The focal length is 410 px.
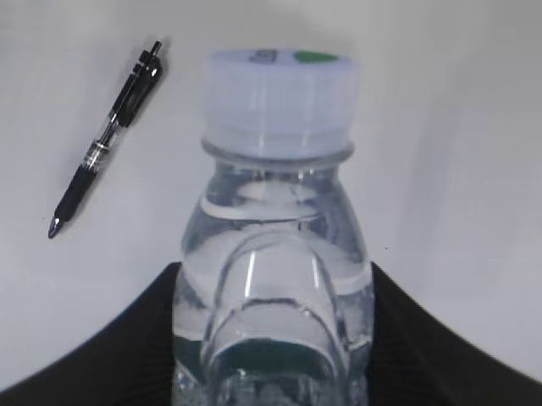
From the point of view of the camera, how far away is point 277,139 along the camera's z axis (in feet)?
0.917

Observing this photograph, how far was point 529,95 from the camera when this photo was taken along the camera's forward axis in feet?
0.903

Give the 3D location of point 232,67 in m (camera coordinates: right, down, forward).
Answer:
(-0.026, -0.078, 0.269)

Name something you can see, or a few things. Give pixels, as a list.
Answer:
- water bottle (279, 94)

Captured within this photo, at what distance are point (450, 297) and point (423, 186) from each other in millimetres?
82

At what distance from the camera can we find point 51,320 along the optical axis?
0.291 meters

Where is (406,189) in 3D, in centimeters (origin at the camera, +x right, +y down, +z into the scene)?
(9.1, 0.2, 28.3)

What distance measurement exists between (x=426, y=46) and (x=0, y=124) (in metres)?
0.279

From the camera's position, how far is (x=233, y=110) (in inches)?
10.83

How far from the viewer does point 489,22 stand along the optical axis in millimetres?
268

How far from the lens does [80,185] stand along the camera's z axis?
0.268 m

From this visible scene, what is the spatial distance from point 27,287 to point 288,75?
22.8 centimetres

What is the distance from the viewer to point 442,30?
268 millimetres

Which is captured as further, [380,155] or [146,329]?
[380,155]

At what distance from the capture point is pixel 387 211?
285mm

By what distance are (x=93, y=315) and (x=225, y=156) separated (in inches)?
5.69

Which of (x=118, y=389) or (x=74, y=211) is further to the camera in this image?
(x=74, y=211)
